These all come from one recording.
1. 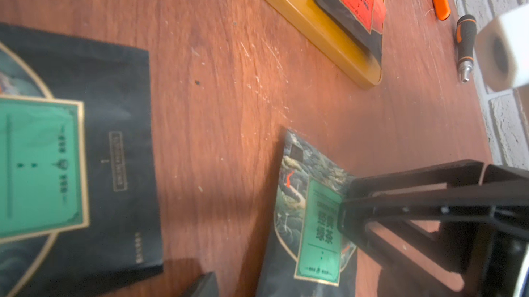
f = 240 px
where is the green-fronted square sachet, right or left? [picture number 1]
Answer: left
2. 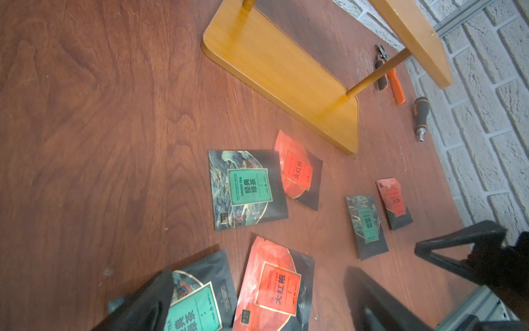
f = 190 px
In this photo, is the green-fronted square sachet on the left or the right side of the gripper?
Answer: right
